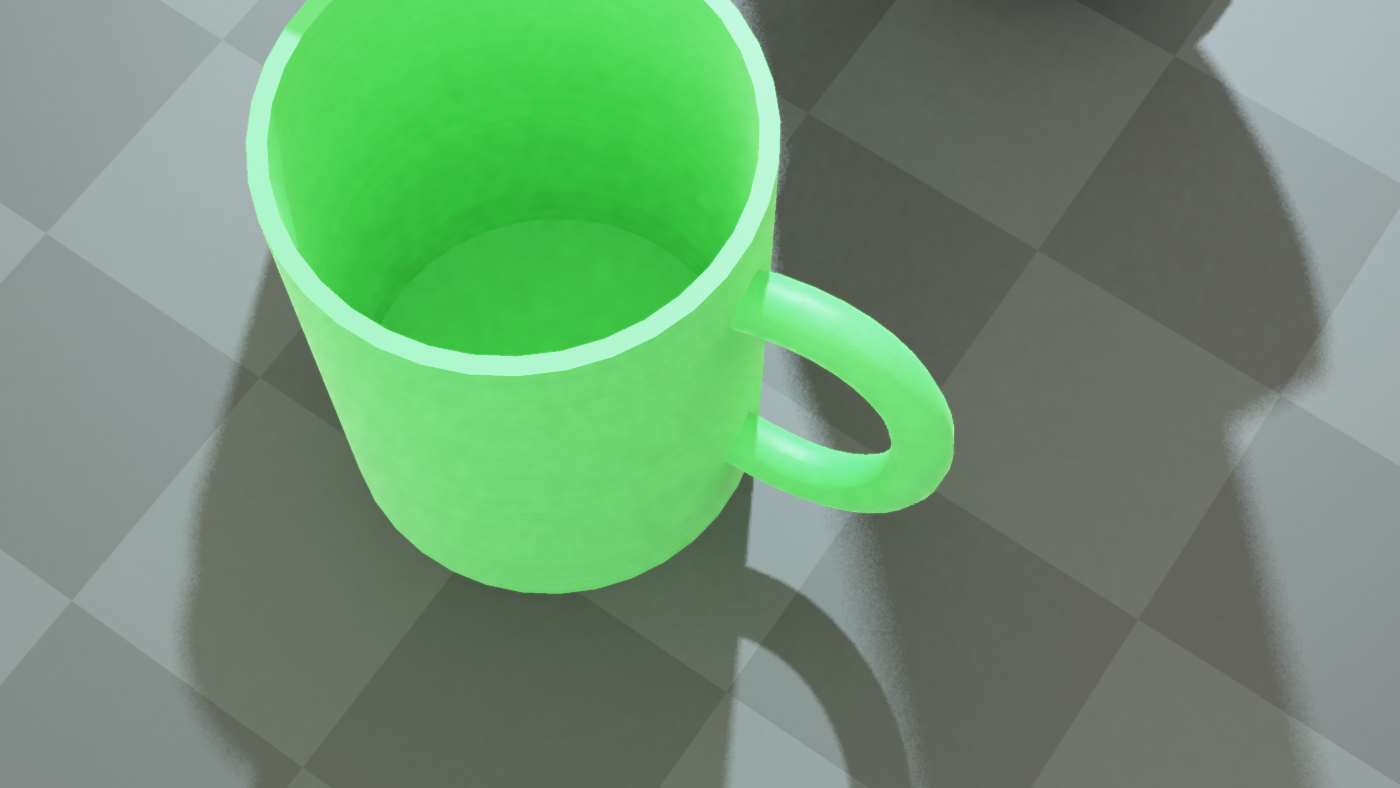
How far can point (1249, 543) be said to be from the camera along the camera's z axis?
1.278 feet

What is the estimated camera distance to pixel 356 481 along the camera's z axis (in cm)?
39.4

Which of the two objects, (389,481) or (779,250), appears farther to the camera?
(779,250)

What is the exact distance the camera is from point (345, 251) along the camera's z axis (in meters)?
0.367

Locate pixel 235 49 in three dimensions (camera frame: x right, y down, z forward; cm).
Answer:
(-9.4, -7.0, 43.0)

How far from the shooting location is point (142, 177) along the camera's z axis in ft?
1.372

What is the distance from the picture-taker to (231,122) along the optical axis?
1.388 ft

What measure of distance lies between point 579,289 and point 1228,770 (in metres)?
0.148

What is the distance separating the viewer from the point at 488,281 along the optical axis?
15.95 inches

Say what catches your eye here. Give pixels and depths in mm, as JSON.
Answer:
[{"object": "mug", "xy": [555, 244], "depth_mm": 408}]

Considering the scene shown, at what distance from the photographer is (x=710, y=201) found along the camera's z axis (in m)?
0.372

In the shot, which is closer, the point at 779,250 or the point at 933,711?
the point at 933,711

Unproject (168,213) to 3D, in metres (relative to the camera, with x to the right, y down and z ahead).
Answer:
(-0.104, -0.035, 0.415)

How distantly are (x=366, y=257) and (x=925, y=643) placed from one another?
0.401ft

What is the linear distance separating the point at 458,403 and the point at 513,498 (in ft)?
0.126

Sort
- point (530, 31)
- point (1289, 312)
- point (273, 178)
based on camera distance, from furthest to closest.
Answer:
1. point (1289, 312)
2. point (530, 31)
3. point (273, 178)

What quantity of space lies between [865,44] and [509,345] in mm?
98

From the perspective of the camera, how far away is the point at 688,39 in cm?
33.2
